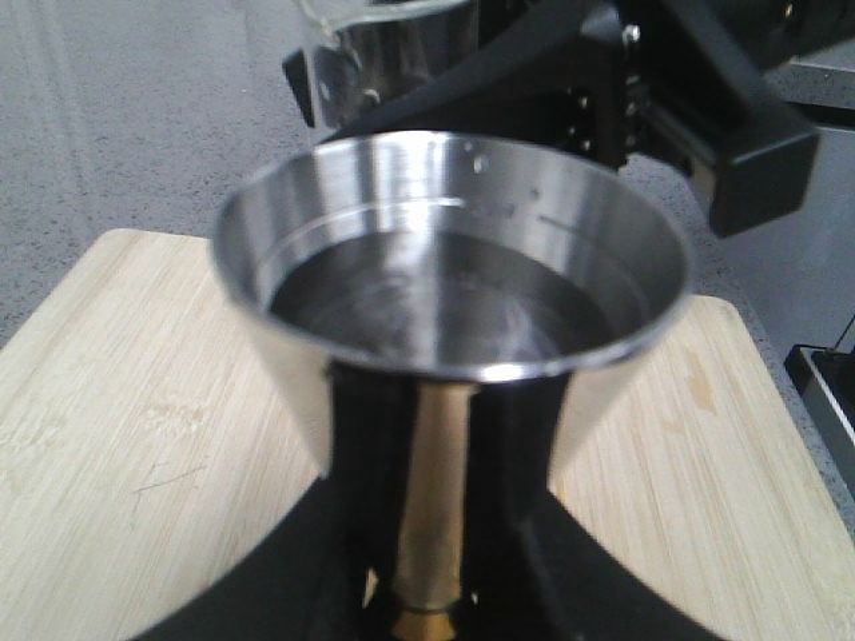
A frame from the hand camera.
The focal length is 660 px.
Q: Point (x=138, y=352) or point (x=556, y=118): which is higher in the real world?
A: Point (x=556, y=118).
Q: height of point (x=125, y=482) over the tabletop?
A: 1.9cm.
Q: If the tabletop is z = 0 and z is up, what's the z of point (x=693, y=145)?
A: 13.1cm.
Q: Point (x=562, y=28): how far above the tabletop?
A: 14.6cm.
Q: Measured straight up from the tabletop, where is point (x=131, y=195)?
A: 0.0cm.
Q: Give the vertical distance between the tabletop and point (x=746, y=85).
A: 14.3cm.
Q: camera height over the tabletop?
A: 18.5cm.
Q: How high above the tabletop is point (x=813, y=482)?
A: 1.9cm.
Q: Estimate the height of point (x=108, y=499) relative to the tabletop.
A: 1.9cm.
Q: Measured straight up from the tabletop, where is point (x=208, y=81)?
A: 0.0cm.
